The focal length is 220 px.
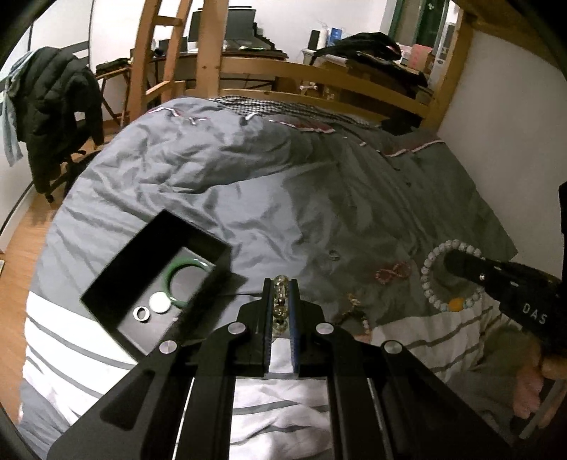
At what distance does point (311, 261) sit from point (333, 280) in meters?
0.044

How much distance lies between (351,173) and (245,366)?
48.9cm

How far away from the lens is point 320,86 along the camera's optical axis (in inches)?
54.48

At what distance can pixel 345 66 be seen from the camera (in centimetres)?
74.1

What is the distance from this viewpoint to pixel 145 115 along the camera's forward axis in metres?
0.400

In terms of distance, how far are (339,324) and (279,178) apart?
10.65 inches

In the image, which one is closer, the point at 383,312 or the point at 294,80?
the point at 383,312

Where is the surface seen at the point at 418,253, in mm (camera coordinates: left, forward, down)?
(-265, 361, 35)

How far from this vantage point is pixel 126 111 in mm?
1389

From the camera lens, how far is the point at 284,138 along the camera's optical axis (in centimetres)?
42.7

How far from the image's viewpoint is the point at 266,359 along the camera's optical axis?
0.068 m

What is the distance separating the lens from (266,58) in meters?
1.253

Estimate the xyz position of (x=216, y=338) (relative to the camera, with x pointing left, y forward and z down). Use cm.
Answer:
(2.4, 7.2, 3.8)

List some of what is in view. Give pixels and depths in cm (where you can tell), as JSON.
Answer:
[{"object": "white disc", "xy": [160, 303], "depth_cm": 24.8}, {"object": "green bangle", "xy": [184, 280]}, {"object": "grey duvet", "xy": [248, 184], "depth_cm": 38.6}, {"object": "striped sheet", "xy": [71, 340]}, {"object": "clear-bead bracelet", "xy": [279, 301]}, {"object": "silver ring", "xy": [141, 313]}]

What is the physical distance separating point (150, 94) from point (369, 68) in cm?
91.2

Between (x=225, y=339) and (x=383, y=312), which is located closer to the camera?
(x=225, y=339)

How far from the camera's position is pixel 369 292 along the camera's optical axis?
311mm

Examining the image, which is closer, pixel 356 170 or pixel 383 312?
pixel 383 312
